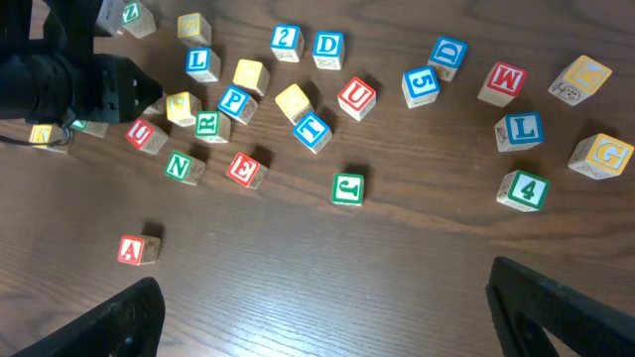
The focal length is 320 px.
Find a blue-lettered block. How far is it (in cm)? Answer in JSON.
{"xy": [420, 83], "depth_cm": 33.0}
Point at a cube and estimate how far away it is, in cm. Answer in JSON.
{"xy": [523, 189], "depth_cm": 29.7}
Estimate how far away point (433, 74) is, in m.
0.329
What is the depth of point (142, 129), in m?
0.386
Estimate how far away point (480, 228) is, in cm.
32.6
